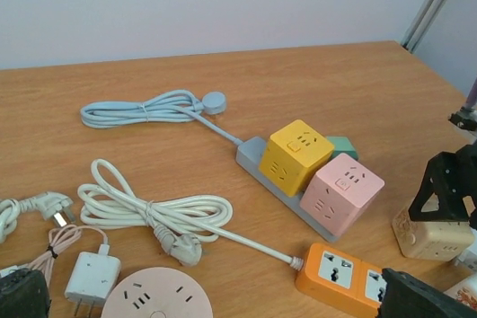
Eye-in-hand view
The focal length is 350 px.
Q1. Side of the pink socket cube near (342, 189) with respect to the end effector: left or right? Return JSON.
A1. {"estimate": "right"}

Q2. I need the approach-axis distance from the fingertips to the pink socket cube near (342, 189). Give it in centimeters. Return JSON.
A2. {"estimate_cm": 25.2}

